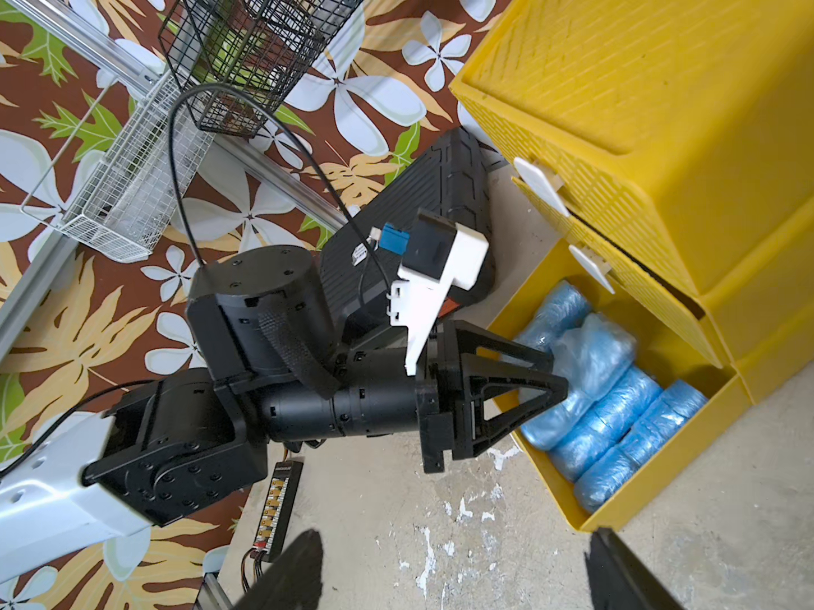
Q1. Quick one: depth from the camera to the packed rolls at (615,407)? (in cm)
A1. 28.3 cm

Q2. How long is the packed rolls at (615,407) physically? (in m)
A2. 0.093 m

